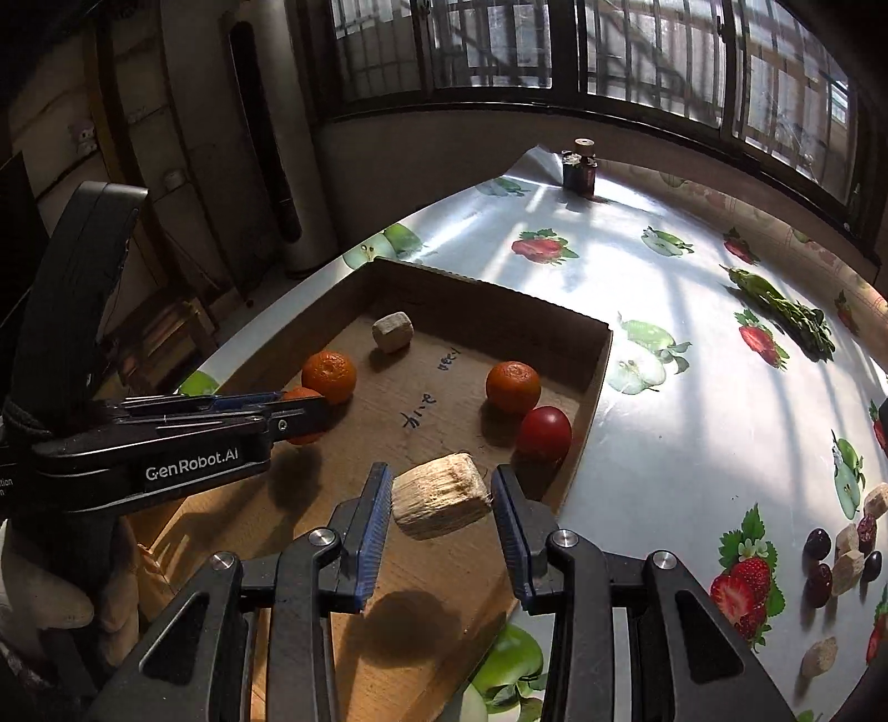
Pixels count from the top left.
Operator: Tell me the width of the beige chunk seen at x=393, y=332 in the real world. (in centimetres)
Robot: 2.9 centimetres
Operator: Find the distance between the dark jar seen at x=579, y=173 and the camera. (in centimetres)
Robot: 44.6 centimetres
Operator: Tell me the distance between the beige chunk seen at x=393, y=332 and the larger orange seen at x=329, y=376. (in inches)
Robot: 2.3 inches
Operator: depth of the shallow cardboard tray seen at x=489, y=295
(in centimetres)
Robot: 23.8 centimetres
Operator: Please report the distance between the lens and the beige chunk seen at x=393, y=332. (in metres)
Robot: 0.234 metres
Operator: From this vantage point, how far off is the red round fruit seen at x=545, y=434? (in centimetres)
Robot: 16.9 centimetres
